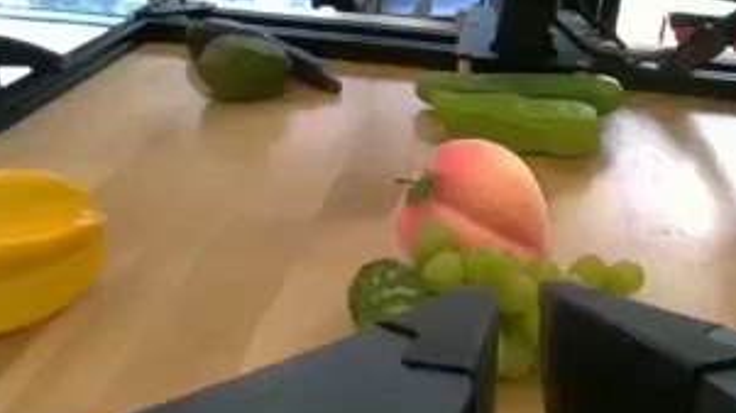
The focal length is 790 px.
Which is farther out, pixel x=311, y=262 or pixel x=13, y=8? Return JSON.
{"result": "pixel x=13, y=8"}
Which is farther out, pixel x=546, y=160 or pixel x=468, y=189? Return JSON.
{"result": "pixel x=546, y=160"}
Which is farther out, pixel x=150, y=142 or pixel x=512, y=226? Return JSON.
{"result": "pixel x=150, y=142"}
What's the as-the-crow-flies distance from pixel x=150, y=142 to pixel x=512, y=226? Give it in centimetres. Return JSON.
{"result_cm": 29.1}
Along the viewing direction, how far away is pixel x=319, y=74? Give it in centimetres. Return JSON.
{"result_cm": 69.9}
